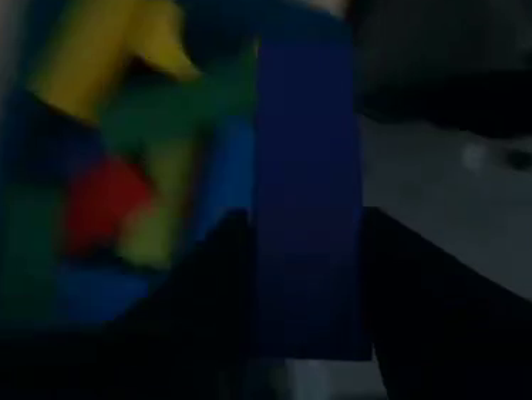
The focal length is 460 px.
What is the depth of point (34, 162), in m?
0.19
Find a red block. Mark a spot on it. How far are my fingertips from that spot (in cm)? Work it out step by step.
Where the fingertips would meet: at (307, 228), depth ~ 11.0 cm
Red block: at (111, 192), depth ~ 19.6 cm
Ahead = object depth - fingertip depth = 19.6 - 11.0 = 8.6 cm
Right of the fingertips ~ -7.6 cm
Down from the fingertips ~ 0.0 cm
Straight-line distance = sqrt(ahead**2 + right**2 + down**2) = sqrt(8.6**2 + (-7.6)**2 + 0.0**2) = 11.5 cm
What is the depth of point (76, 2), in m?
0.18
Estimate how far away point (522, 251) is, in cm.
127.7
